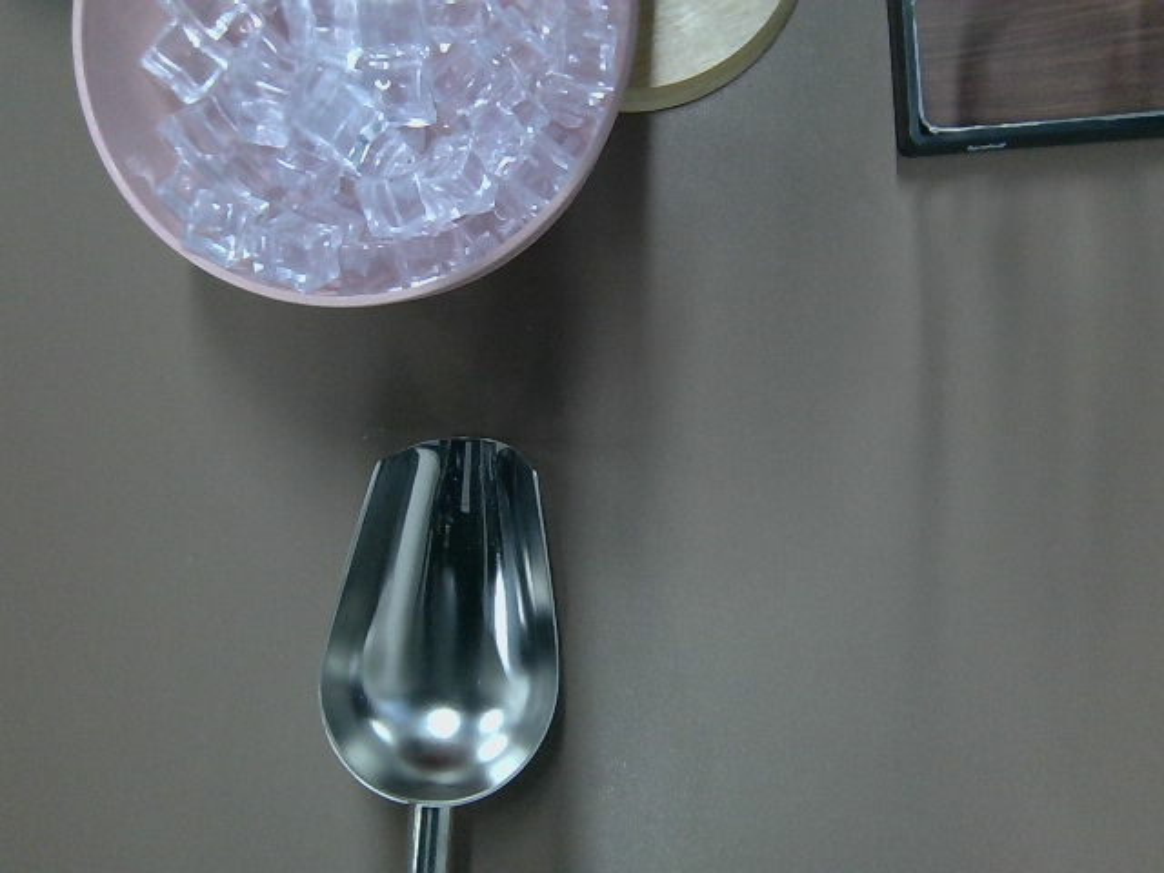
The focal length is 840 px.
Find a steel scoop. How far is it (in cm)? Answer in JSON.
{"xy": [442, 628], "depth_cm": 35.3}
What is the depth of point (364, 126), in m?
0.312
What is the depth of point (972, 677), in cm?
35.8
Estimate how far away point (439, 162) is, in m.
0.314
